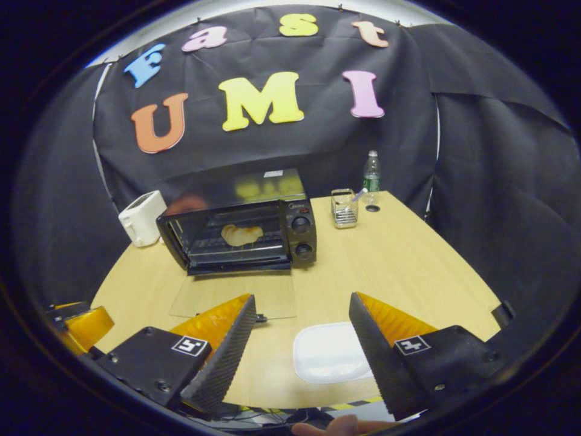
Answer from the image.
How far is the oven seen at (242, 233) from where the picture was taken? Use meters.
About 0.44 m from the camera.
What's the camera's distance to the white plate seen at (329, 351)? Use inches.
Close to 9 in.
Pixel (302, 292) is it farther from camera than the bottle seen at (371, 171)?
no
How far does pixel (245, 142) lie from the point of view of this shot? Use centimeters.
77 cm.
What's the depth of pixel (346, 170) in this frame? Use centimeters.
Estimated at 86 cm.
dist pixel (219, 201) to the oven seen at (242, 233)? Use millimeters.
They're about 106 mm apart.
